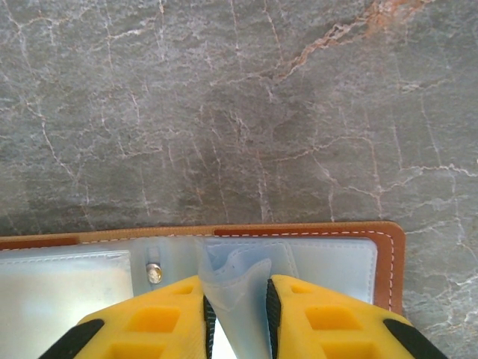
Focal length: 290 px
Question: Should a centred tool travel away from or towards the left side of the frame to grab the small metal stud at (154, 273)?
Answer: Towards.

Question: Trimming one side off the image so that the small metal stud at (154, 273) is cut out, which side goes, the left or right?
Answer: Left.

